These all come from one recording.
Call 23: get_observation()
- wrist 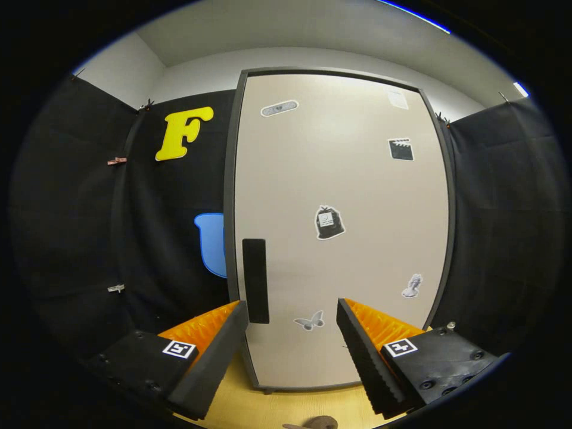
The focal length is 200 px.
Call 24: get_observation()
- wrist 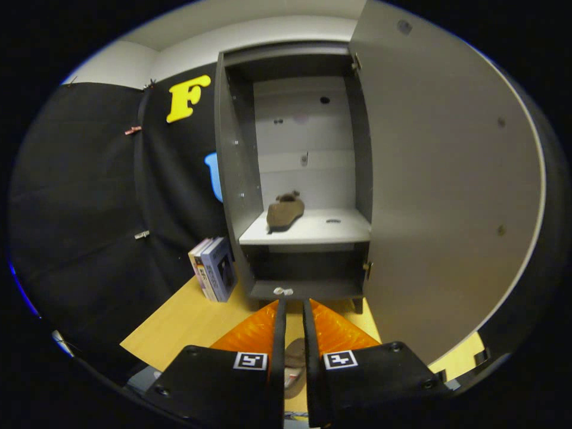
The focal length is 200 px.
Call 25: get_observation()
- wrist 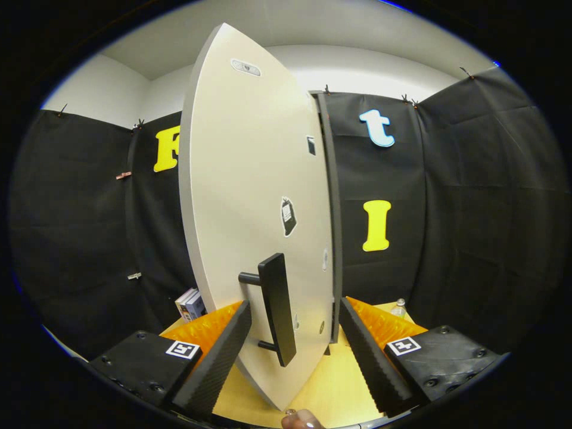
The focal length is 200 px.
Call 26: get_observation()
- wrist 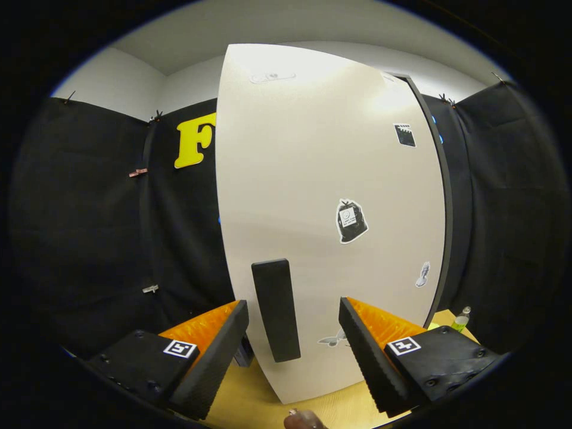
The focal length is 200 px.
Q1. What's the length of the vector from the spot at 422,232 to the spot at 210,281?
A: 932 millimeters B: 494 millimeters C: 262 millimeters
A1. A

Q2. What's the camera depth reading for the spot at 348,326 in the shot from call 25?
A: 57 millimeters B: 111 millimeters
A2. B

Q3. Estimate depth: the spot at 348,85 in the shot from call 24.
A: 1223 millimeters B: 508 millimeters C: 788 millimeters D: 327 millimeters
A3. B

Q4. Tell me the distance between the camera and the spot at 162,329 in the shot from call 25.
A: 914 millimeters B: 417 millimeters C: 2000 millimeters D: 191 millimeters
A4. A

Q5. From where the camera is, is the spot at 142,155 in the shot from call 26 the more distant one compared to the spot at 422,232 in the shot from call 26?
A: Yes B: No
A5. A

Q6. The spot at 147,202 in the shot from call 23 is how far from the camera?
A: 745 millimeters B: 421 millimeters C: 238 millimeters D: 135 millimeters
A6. A

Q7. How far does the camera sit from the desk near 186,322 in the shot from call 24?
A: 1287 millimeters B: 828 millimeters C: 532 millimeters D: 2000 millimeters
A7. C

